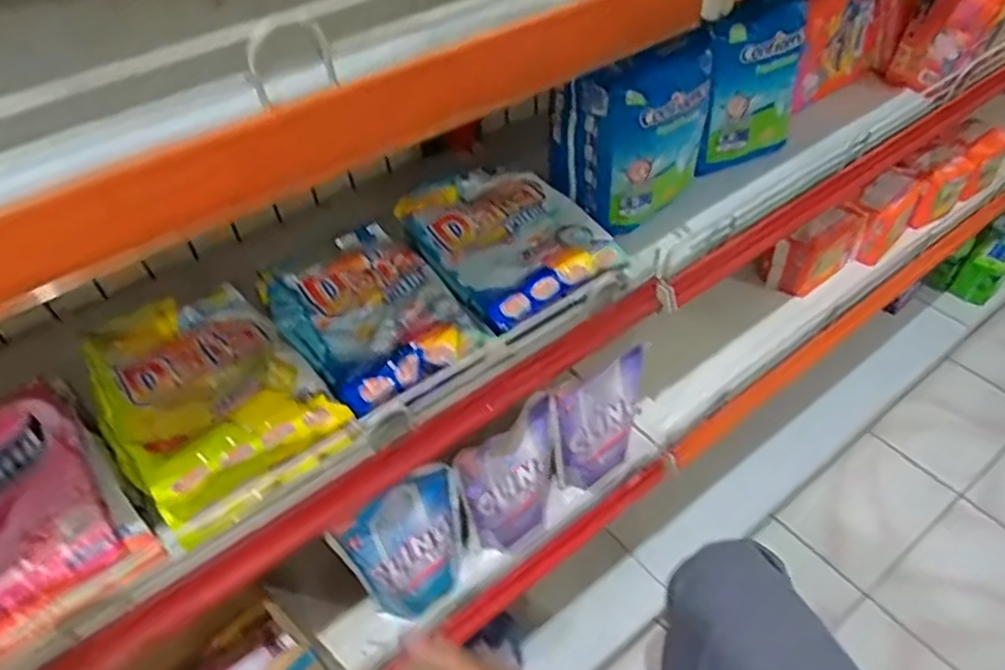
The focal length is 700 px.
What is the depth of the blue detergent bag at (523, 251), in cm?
68.7
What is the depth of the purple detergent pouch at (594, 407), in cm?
77.7
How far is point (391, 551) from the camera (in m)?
0.646
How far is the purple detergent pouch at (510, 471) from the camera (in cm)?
73.0
